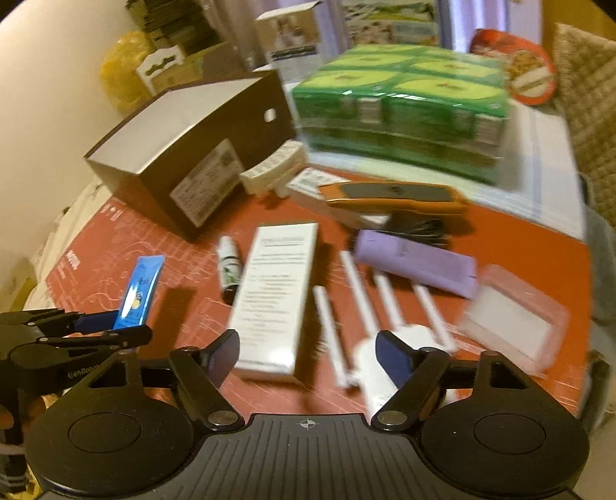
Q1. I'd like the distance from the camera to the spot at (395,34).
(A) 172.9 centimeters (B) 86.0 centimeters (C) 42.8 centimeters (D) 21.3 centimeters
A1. (C)

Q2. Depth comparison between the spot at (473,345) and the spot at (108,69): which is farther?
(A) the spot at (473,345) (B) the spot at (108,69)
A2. (B)

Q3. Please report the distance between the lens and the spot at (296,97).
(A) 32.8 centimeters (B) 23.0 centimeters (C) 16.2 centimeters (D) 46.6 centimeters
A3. (A)

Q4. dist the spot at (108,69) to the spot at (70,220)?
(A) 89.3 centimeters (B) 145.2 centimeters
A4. (A)

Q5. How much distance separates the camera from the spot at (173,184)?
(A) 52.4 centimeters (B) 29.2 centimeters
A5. (B)

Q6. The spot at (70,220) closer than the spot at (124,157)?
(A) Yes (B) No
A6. (B)

